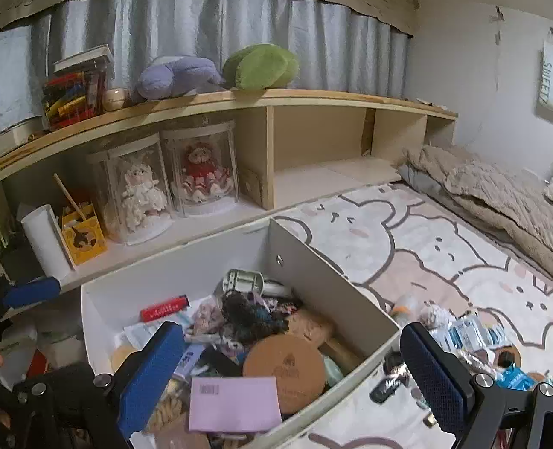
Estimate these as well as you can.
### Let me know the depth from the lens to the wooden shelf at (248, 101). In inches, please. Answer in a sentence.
From the lens, the wooden shelf at (248, 101) is about 18.6in away.

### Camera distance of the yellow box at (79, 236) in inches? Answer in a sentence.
The camera sees the yellow box at (79, 236) at a depth of 17.2in.

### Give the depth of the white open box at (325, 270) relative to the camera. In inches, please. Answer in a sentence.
Seen from the camera, the white open box at (325, 270) lies at a depth of 13.1in.

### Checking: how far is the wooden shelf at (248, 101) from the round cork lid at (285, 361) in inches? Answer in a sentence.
The wooden shelf at (248, 101) and the round cork lid at (285, 361) sit about 17.7in from each other.

